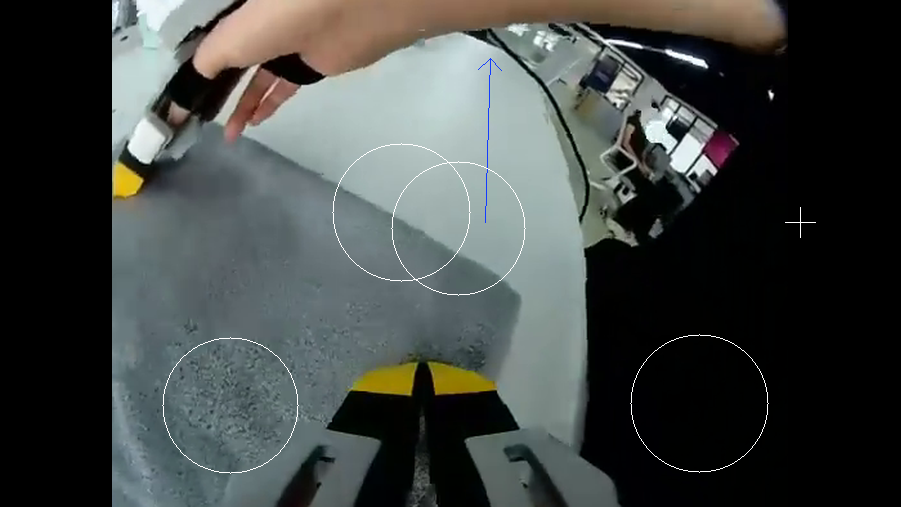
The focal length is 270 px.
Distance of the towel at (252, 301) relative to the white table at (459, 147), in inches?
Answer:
The distance is about 9.1 inches.
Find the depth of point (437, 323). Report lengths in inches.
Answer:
Roughly 5.5 inches.
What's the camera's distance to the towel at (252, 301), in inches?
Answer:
Estimated at 4.0 inches.
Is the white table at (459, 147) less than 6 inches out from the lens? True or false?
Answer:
False
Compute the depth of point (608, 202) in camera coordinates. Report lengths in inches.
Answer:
Somewhere near 83.3 inches.
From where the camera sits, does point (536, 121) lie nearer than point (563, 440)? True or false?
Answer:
False
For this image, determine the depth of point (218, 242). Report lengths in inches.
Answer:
4.2 inches, roughly.
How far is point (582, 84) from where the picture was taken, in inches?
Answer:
Maybe 183.3 inches.
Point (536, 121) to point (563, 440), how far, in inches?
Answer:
Around 19.0 inches, point to point.
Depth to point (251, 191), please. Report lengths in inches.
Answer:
It's roughly 5.3 inches from the lens.
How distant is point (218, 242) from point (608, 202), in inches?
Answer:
Around 101.3 inches, point to point.
